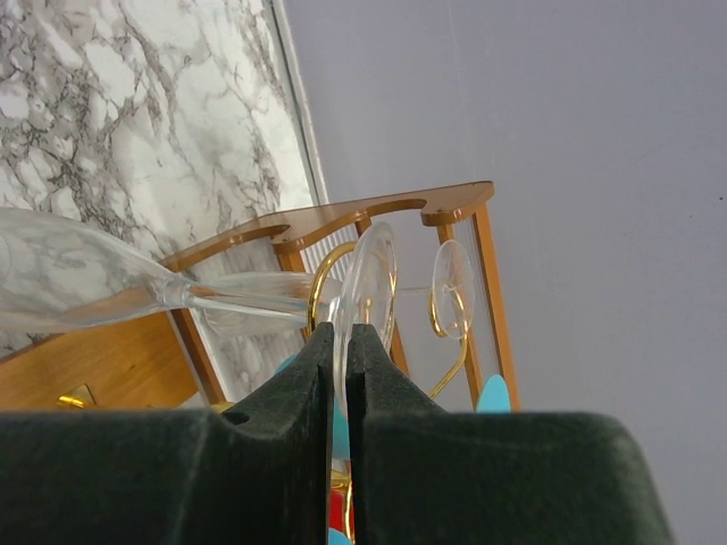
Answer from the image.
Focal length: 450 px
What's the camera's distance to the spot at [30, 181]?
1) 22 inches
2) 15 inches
2
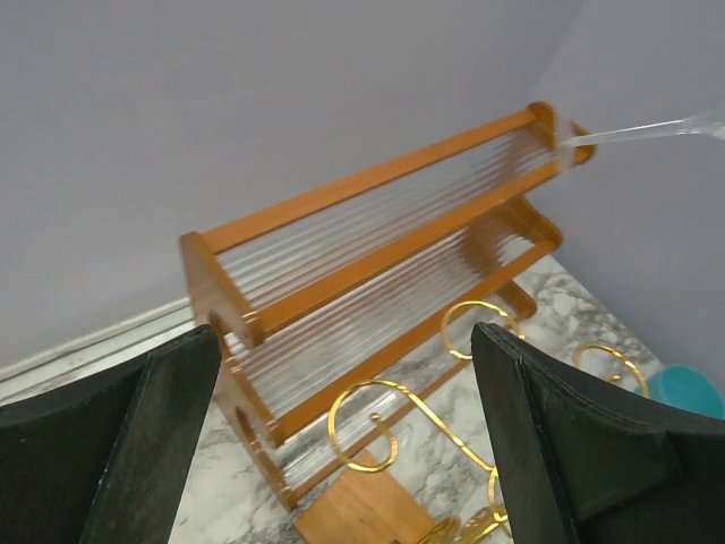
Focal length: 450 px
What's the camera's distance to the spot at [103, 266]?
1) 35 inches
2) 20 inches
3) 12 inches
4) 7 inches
2
